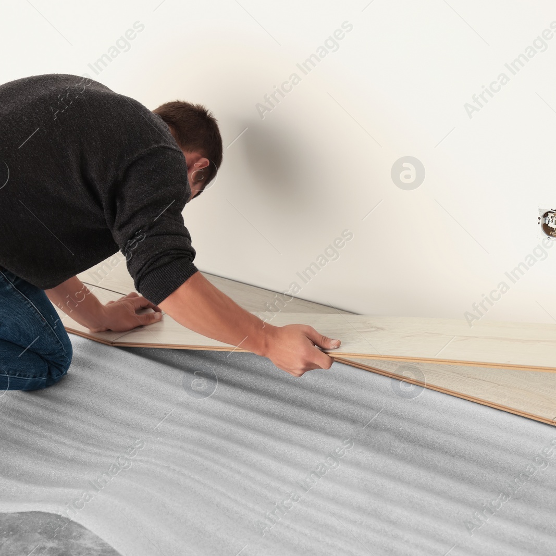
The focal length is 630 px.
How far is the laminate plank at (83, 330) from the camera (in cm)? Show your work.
Opposite edges: (56, 309), (128, 333)
Actual size ≈ 27.2 cm
Apparent size = √((128 - 56)² + (333 - 309)²) = 76 px
Distance from the camera = focal length × actual size / apparent size = 630 × 27.2 / 76 = 225.5 cm
